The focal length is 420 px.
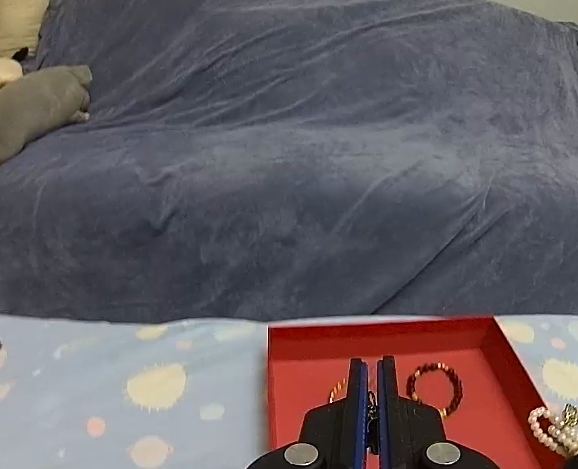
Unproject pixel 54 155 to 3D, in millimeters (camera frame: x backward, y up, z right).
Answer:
(-921, 203, -598)

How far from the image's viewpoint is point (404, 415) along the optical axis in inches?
3.58

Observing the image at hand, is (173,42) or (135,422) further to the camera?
(173,42)

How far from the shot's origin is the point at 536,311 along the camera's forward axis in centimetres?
88.5

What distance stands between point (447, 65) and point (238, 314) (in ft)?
3.18

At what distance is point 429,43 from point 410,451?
134.7 centimetres

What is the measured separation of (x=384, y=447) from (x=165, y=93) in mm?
1252

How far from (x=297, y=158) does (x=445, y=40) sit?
731 millimetres

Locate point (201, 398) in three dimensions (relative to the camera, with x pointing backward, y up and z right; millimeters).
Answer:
(-375, -153, -89)

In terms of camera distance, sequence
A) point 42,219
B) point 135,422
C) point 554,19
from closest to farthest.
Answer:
point 135,422 → point 42,219 → point 554,19

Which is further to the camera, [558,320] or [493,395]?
[558,320]

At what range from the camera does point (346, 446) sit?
0.08 metres

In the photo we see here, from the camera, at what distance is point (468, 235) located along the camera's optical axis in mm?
864

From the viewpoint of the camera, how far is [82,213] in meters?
0.84

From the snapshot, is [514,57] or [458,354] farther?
[514,57]

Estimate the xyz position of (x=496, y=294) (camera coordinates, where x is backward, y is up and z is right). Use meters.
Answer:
(-0.882, -0.138, 0.480)

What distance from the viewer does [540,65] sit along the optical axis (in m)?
1.22

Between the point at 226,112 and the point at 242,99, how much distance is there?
5.8 centimetres

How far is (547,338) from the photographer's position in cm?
44.0

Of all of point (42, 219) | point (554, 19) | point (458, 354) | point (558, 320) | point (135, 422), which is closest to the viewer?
point (135, 422)

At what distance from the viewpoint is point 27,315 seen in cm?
90.5

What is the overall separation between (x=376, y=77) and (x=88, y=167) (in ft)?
2.67

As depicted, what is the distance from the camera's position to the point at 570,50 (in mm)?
1253
